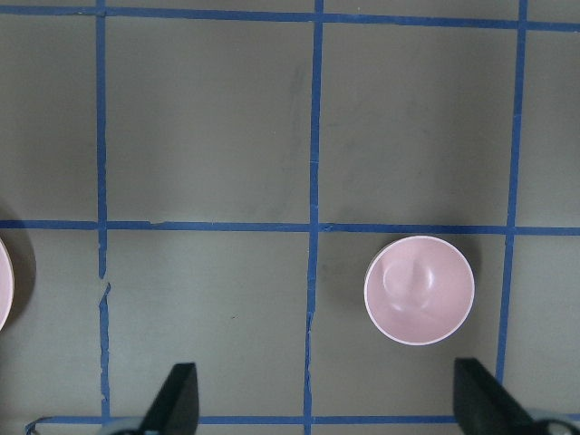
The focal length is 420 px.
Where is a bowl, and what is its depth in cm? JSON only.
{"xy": [420, 289], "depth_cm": 50.0}
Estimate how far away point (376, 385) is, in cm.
51.5
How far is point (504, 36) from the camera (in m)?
0.48
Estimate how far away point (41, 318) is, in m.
0.49
